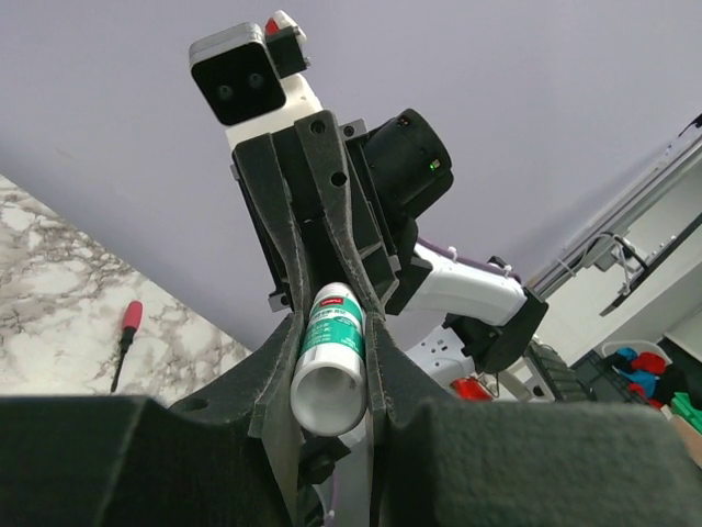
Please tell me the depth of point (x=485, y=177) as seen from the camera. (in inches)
Approximately 29.4 in.
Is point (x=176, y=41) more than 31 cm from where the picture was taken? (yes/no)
yes
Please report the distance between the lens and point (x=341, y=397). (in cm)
Close to 10.7 cm.
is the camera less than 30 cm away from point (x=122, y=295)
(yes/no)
no
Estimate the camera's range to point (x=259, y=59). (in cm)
Depth: 22.5 cm.
